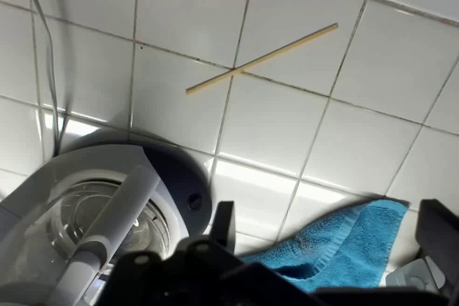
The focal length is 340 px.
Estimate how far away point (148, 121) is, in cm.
41.5
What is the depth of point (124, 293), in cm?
9.3
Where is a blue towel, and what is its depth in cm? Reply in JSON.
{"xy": [344, 247], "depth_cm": 46.1}
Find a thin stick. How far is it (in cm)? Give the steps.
Pixel: (261, 60)
Edges: (186, 92), (338, 25)
Apparent size = √((338 − 186)² + (92 − 25)²) = 166 px
True size ≈ 17.7 cm
Distance from the camera = focal length × true size ÷ apparent size = 340 × 17.7 ÷ 166 = 36.3 cm
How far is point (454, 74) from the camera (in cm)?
34.7
